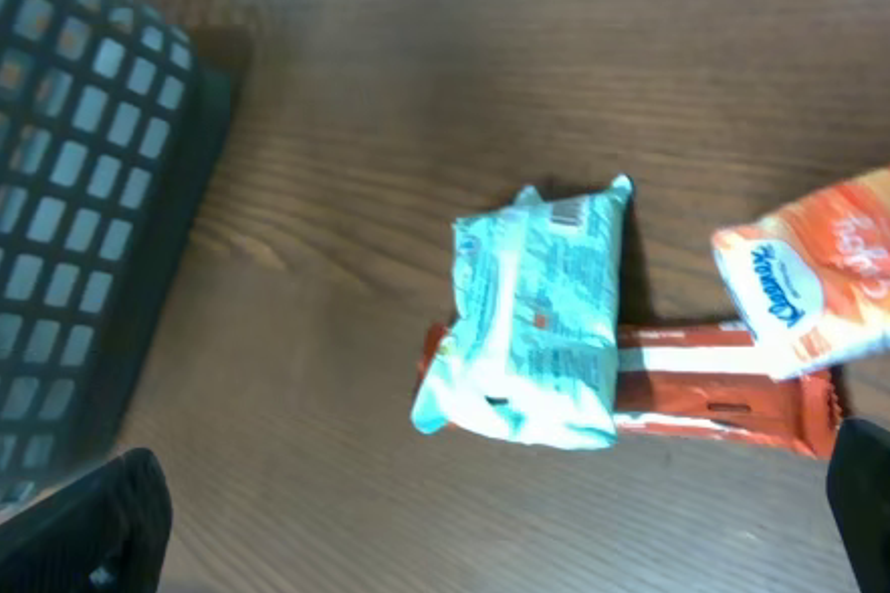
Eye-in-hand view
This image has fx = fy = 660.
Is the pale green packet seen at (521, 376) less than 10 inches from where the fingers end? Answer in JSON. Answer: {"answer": true}
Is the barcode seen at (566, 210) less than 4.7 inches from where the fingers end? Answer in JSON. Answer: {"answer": false}
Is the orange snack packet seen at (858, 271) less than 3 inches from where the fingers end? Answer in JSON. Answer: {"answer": false}
